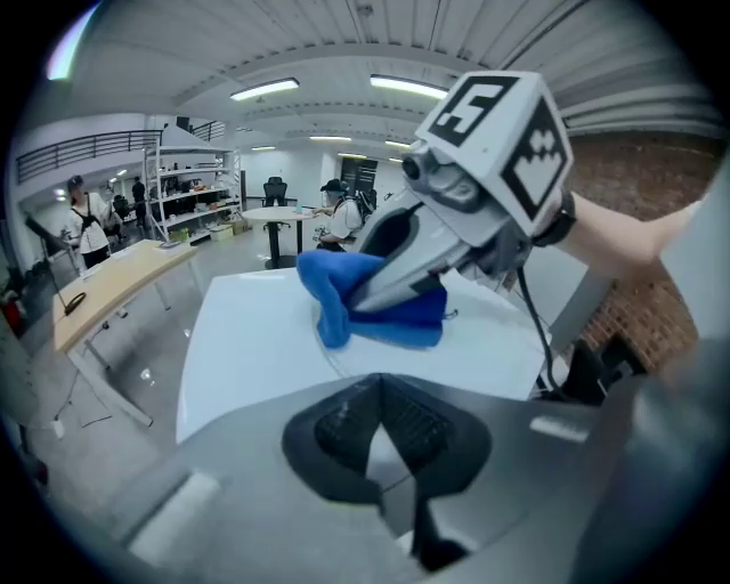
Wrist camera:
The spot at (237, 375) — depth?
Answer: 11.1 centimetres from the camera.
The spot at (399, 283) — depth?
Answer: 12.4 centimetres from the camera.
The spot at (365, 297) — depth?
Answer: 13.7 centimetres from the camera.
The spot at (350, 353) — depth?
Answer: 13.7 centimetres from the camera.
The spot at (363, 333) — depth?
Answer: 14.6 centimetres from the camera.
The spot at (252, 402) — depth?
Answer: 10.1 centimetres from the camera.
